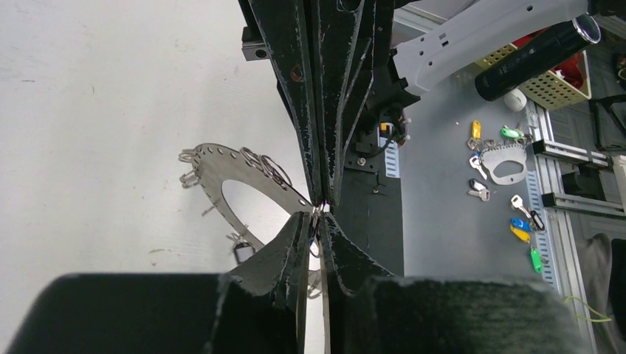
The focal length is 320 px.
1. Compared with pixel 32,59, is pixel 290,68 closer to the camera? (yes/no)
Yes.
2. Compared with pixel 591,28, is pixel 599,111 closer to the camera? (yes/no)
No.
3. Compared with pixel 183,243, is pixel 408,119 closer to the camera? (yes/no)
No.
